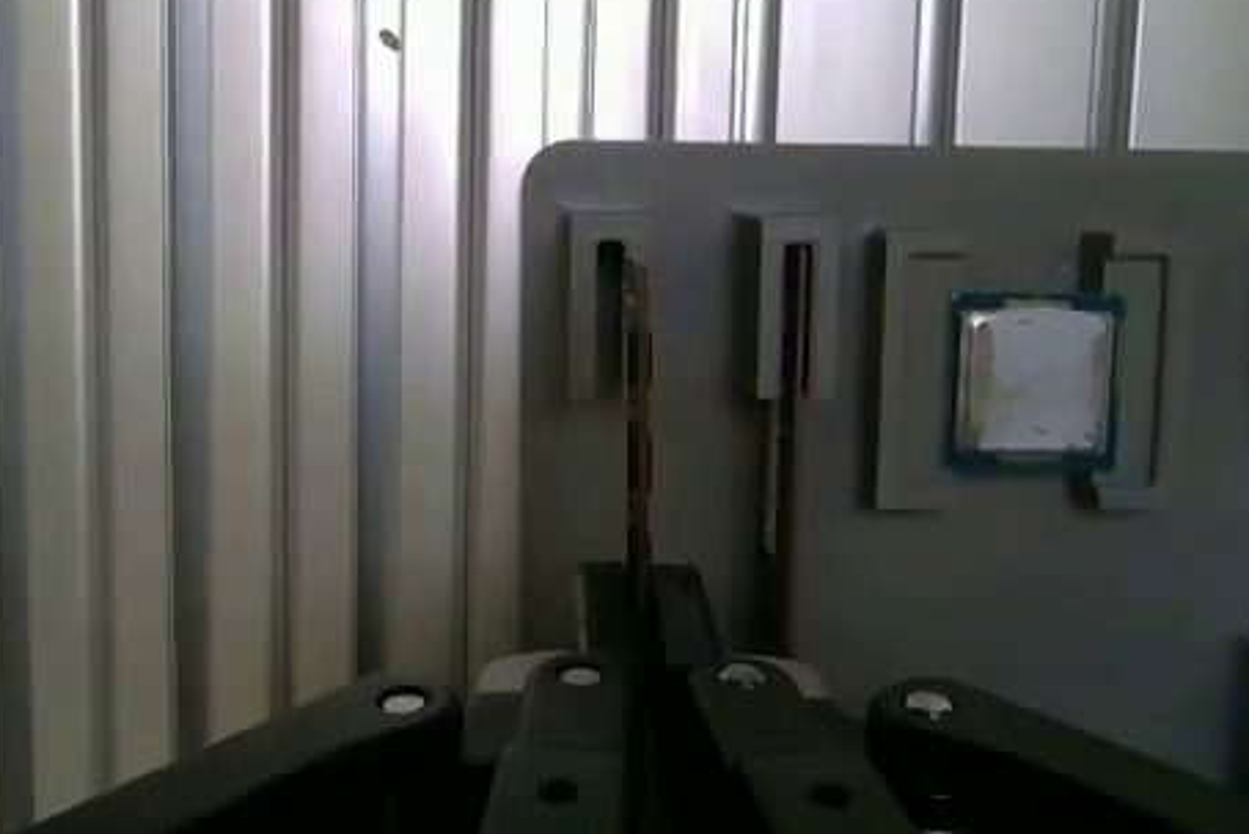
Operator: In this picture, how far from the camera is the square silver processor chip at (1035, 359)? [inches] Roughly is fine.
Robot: It's 9 inches away.
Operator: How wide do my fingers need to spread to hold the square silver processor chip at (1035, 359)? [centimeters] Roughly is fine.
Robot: Close to 3 centimeters.
